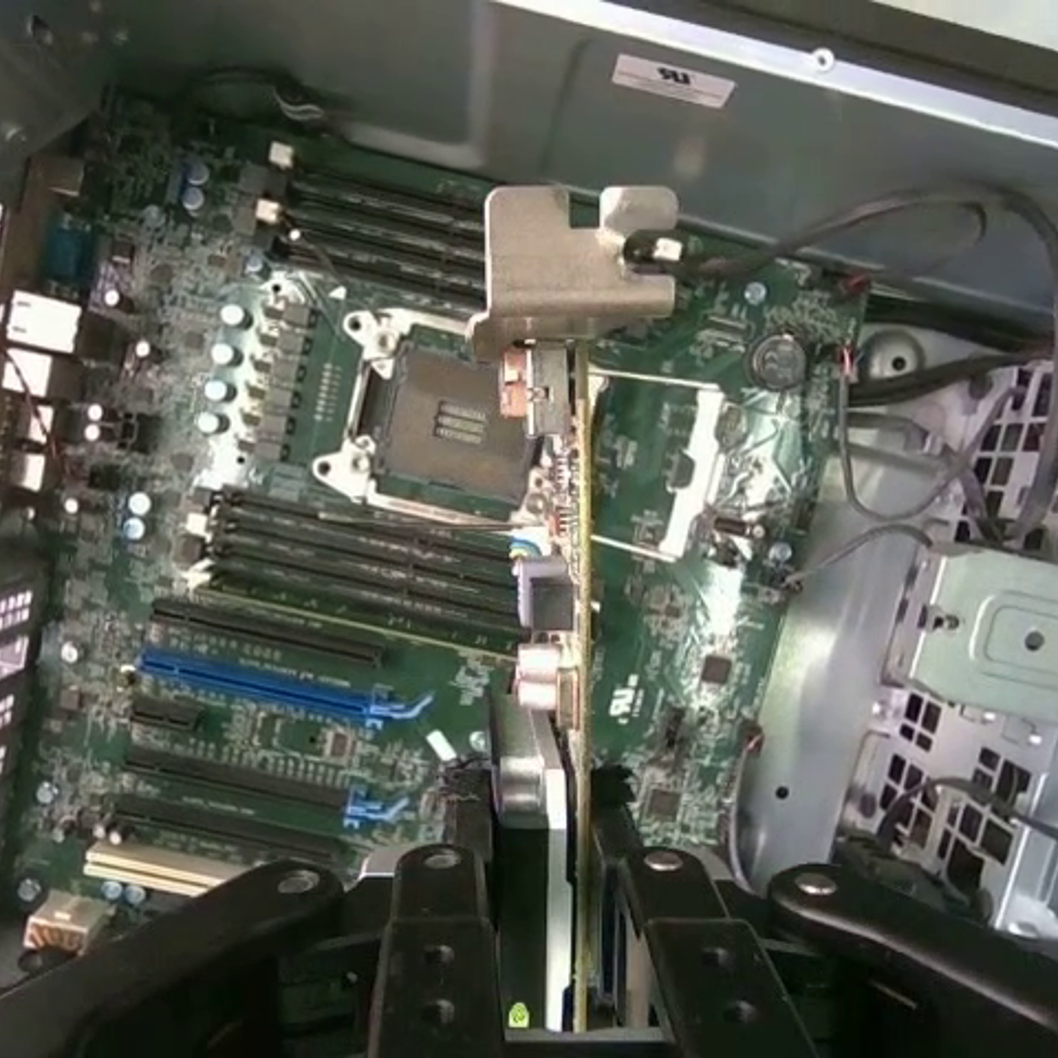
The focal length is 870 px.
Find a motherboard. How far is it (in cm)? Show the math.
Pixel: (296, 508)
Endpoints: (51, 483), (773, 658)
Span in the image = √((773 − 51)² + (658 − 483)²) = 743 px
Physical span ≈ 28.8 cm
Depth = focal length × physical span / span in the image = 870 × 28.8 / 743 = 33.7 cm
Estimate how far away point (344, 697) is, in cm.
34.0
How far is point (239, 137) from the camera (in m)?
0.32
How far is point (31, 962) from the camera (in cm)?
32.3
